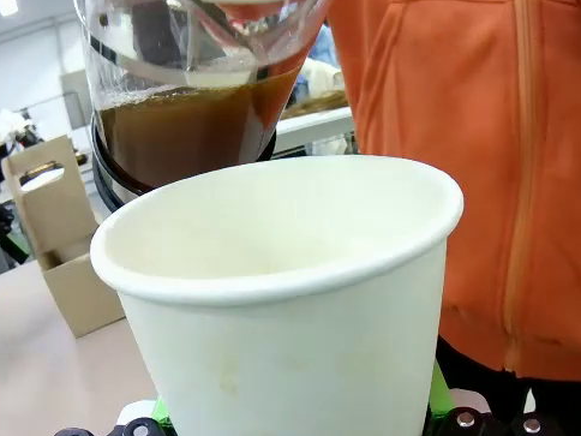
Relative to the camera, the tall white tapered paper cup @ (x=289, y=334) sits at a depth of 0.069 meters.
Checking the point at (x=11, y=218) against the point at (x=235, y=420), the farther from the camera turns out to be the point at (x=11, y=218).
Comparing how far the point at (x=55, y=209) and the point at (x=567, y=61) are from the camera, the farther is the point at (x=55, y=209).
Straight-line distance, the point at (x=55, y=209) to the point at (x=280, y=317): 0.529 meters.
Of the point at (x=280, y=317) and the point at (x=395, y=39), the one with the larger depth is the point at (x=395, y=39).
